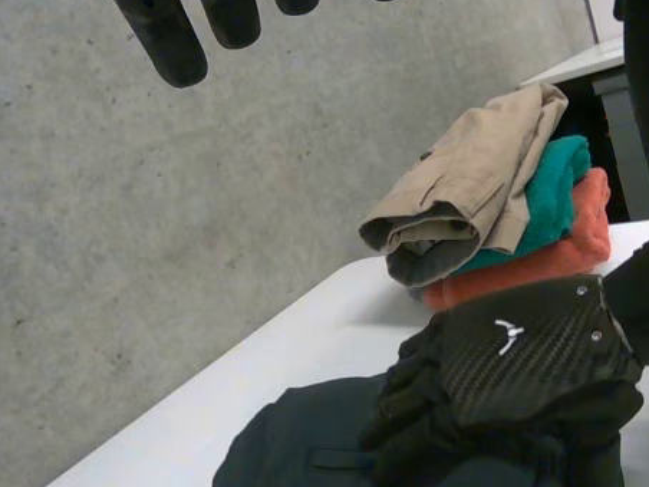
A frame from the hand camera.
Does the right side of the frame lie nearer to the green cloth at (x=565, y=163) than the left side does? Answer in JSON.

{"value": "yes"}

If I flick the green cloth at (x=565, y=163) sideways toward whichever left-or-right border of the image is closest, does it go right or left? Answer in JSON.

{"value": "right"}

